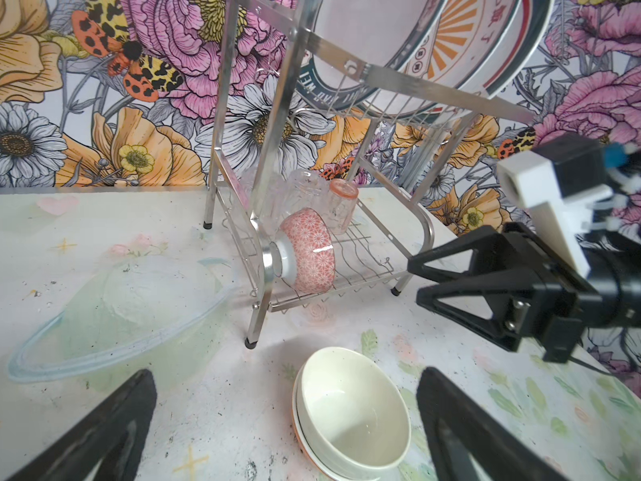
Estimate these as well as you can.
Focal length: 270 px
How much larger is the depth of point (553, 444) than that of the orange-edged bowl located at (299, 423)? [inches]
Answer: The gap is 7.0 inches.
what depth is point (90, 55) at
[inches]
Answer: 13.9 inches.
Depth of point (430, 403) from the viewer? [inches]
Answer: 3.7 inches.
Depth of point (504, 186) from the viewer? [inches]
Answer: 8.8 inches.
